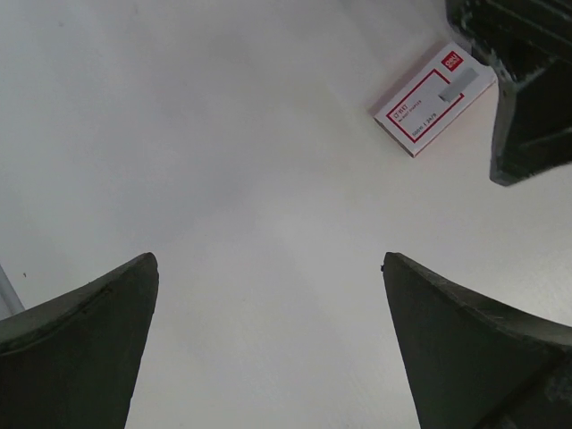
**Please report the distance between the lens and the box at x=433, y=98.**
25.6 centimeters

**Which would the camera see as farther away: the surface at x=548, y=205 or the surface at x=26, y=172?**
The surface at x=26, y=172

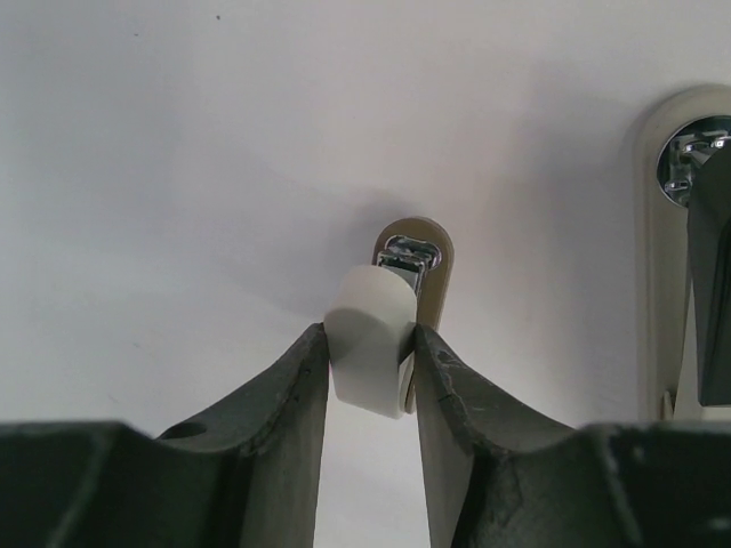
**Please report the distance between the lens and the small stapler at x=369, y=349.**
14.6 centimeters

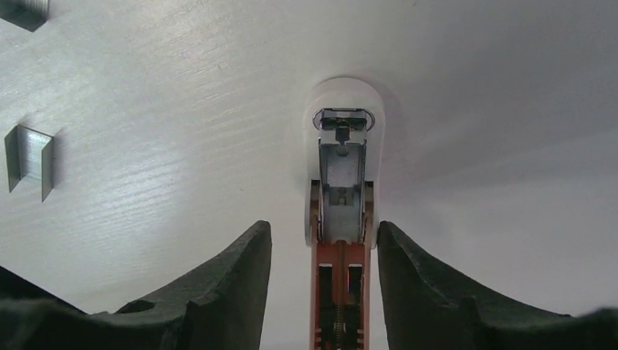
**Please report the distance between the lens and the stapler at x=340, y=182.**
14.0 centimeters

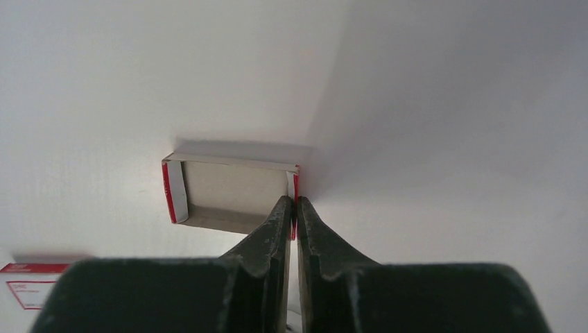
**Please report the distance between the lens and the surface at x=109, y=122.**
15.2 centimeters

